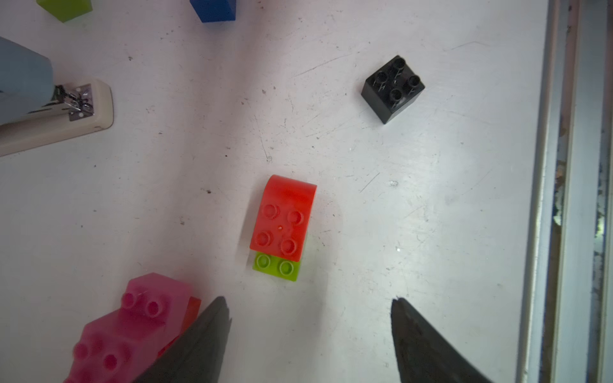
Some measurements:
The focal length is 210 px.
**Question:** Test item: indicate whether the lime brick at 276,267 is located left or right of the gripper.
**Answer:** Left

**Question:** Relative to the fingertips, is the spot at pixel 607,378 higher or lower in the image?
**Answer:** Lower

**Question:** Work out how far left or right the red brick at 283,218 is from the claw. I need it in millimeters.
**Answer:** Left 15 millimeters

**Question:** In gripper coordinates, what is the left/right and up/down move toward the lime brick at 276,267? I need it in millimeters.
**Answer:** Left 20 millimeters and down 22 millimeters

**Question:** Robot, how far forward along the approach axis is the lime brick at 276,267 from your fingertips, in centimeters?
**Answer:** 4.4 centimeters

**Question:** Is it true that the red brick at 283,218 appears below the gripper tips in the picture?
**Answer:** No

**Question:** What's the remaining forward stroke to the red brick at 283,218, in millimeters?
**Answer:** 49 millimeters

